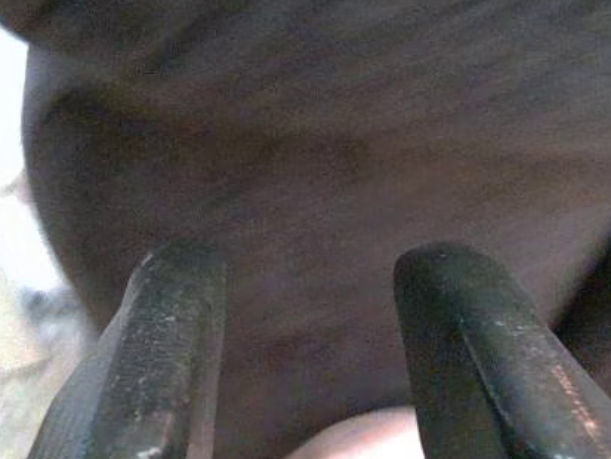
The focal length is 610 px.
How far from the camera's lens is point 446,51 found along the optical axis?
0.13 m

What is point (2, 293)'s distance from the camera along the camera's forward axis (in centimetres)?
53.5

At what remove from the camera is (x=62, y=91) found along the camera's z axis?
0.513ft

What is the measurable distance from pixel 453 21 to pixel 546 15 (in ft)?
0.07

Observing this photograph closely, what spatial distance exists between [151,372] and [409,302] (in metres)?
0.05

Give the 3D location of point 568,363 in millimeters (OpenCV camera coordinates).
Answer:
(28, 14, 65)

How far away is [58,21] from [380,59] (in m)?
0.07

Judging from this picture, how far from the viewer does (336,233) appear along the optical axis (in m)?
0.20

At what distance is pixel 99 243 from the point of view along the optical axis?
20.7 centimetres

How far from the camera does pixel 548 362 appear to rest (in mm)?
64

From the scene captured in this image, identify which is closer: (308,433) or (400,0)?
(400,0)

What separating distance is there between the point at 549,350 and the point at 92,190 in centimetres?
15.4

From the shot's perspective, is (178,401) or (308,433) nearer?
(178,401)

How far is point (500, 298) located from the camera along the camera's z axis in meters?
0.07

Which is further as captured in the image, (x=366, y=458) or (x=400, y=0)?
(x=366, y=458)

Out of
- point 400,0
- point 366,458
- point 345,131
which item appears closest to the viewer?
point 400,0

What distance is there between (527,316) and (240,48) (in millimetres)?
82

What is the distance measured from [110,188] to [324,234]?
7.0cm

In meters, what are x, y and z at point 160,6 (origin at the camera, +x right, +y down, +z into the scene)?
(-0.029, -0.044, 0.116)

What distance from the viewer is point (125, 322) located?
6.7 cm

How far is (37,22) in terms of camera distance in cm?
12.5

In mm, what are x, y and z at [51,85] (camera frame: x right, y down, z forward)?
(-70, -40, 159)

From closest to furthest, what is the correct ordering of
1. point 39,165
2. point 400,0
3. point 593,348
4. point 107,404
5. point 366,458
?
point 107,404
point 400,0
point 39,165
point 366,458
point 593,348
